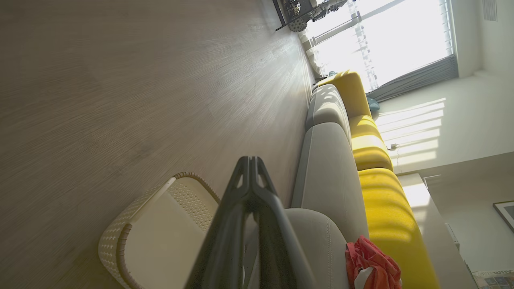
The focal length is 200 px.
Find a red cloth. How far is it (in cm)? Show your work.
Pixel: (364, 255)
Opposite edges: (346, 262), (395, 262)
Apparent span = 395 - 346 = 49 px
Actual span ≈ 13.2 cm
Depth = focal length · actual span / apparent span = 200 · 13.2 / 49 = 53.9 cm
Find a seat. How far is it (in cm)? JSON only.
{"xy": [395, 235], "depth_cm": 126.6}
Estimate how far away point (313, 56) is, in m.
3.615
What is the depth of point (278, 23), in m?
2.419
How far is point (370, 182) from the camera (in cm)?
172.7
